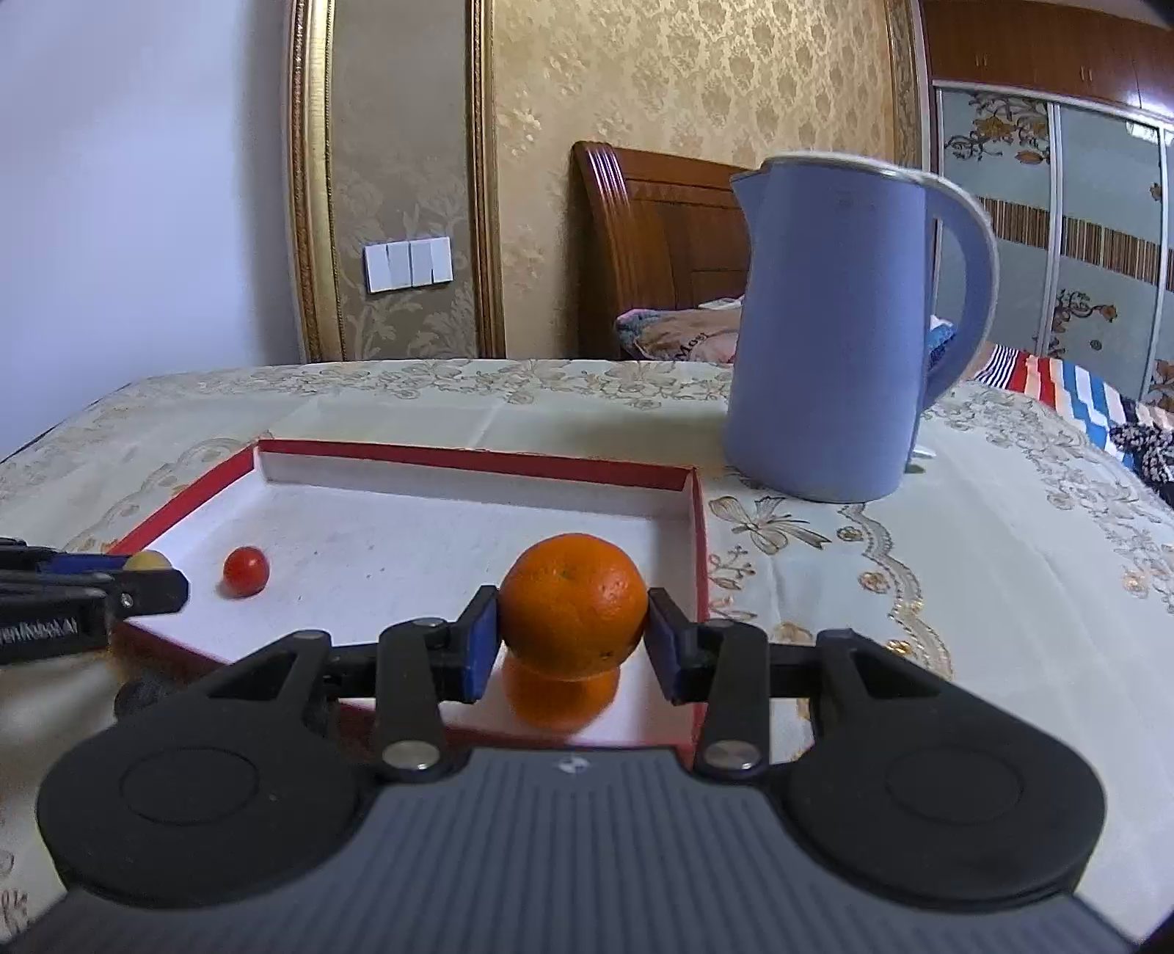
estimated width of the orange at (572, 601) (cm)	4
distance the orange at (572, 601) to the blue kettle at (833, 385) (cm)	28
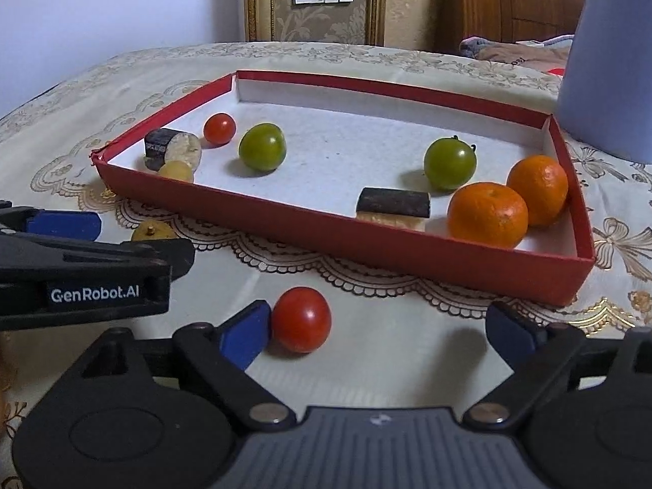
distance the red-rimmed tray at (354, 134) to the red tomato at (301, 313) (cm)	20
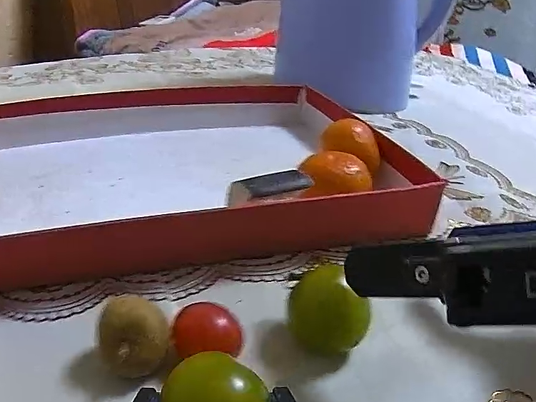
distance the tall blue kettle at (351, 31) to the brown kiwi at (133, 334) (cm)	41
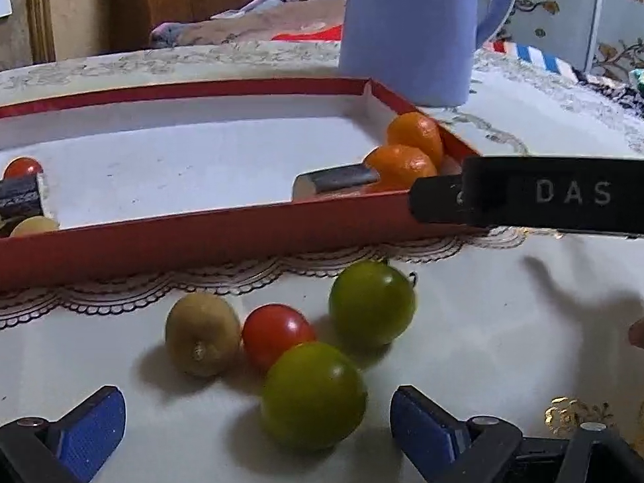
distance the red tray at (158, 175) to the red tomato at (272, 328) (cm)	17
